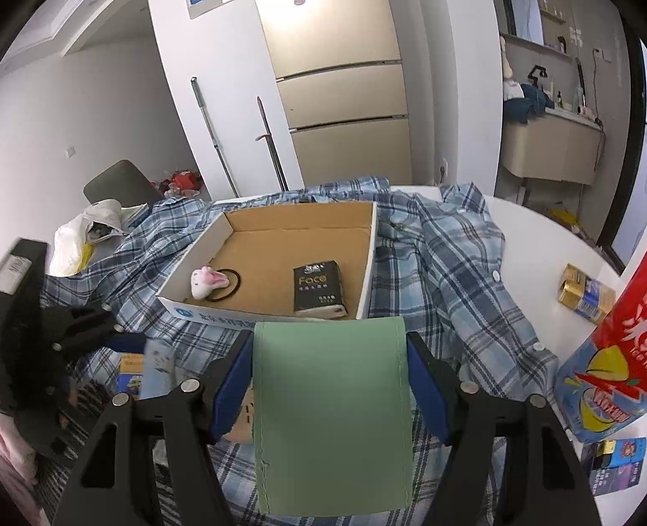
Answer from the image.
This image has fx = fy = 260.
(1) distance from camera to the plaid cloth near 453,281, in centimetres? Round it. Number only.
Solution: 21
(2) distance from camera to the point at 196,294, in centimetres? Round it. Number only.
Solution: 29
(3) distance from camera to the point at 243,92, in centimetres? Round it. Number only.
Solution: 132
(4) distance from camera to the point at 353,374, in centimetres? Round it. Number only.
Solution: 11
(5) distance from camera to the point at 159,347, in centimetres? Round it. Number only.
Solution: 16
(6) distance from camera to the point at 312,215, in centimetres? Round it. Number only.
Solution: 36
